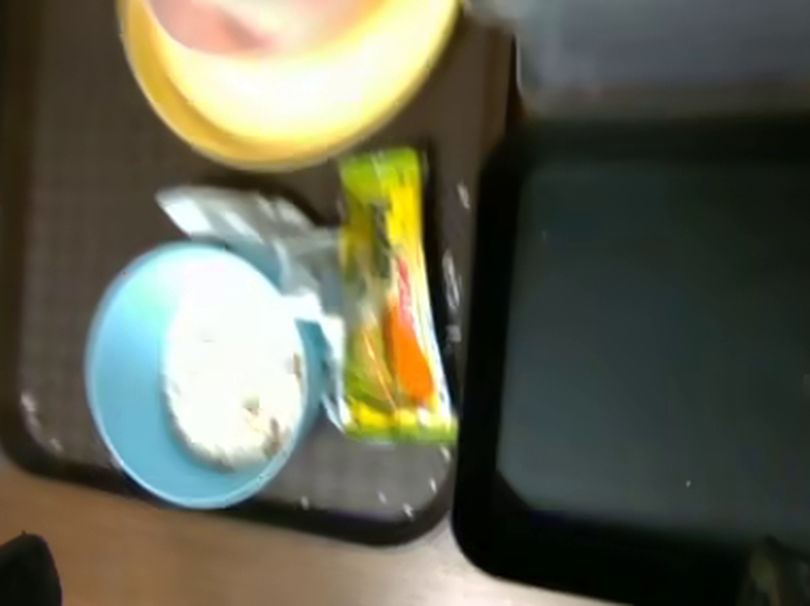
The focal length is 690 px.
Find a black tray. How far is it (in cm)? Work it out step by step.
Position in the image: (770, 349)
Opposite edges: (764, 120), (764, 534)
Apparent size = 534 - 120 = 414 px
Actual size: about 17.0 cm
Depth = focal length * actual size / apparent size = 690 * 17.0 / 414 = 28.3 cm
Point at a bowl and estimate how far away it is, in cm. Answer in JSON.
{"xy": [186, 271], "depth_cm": 35.1}
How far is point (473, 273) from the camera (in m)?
0.320
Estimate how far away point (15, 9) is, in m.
0.413
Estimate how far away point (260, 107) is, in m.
0.353
